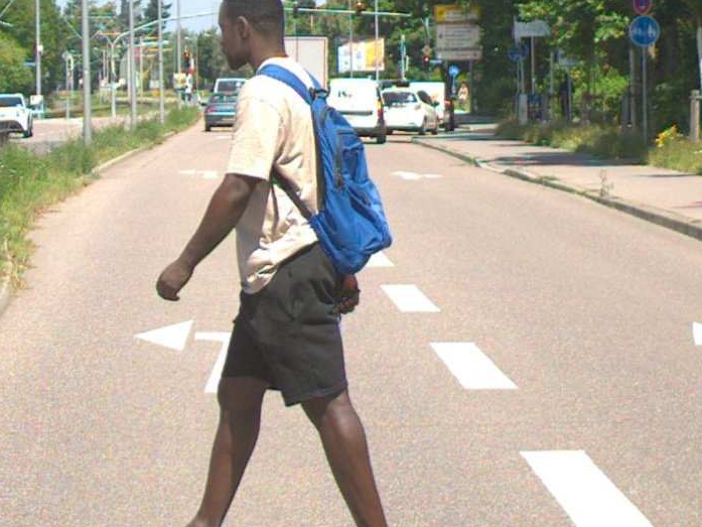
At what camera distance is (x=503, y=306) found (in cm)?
2357

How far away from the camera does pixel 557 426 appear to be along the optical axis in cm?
1518

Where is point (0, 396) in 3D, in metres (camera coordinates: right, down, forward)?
(-1.68, 0.64, 16.55)

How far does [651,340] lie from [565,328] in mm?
1063

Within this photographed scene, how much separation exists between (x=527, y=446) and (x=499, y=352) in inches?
198

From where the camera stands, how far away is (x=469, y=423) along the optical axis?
601 inches

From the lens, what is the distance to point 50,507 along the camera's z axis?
40.0ft

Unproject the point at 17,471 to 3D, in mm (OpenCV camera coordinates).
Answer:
(-1289, 797, 13370)

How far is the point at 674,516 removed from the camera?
39.2 ft

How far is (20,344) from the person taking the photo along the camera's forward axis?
1994 cm

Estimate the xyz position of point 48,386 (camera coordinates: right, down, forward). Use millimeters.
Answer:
(-1502, 610, 17188)

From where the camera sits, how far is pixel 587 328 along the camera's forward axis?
69.7ft

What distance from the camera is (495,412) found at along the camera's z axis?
1580cm

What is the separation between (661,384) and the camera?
1738cm
